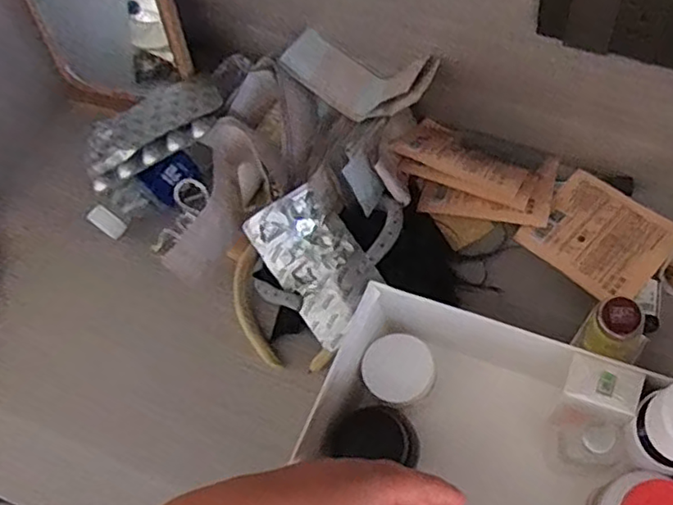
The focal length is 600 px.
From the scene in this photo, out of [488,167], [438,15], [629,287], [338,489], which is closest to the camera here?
[338,489]

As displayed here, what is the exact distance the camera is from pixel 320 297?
53.6cm

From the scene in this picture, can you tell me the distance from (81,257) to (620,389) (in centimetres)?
51.7

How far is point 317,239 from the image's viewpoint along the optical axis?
0.538m

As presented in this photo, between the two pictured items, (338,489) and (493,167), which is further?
(493,167)

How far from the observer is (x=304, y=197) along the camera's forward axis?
536 millimetres

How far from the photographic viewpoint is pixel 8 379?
2.046 ft

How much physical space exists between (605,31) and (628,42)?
0.019 meters

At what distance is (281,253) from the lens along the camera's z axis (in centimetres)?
53.9

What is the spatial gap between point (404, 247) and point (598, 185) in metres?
0.203

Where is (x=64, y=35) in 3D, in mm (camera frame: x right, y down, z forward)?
(-275, -223, 736)

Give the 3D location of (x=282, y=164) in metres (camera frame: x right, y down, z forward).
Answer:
(-0.044, -0.078, 0.579)

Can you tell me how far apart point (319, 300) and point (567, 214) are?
249 mm

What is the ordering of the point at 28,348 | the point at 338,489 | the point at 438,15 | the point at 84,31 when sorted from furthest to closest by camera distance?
1. the point at 84,31
2. the point at 438,15
3. the point at 28,348
4. the point at 338,489

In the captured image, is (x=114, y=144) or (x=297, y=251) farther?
(x=114, y=144)

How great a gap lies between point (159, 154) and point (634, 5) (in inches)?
16.73

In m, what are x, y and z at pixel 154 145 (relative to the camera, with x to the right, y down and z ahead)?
(-0.159, -0.095, 0.612)

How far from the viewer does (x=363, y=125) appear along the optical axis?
0.592 meters

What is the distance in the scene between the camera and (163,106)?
62.9cm

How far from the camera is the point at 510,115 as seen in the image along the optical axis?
60.3 cm

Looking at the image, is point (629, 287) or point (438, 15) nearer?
point (629, 287)

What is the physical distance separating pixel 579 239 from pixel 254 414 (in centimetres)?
35.7

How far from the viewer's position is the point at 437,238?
55.2 centimetres
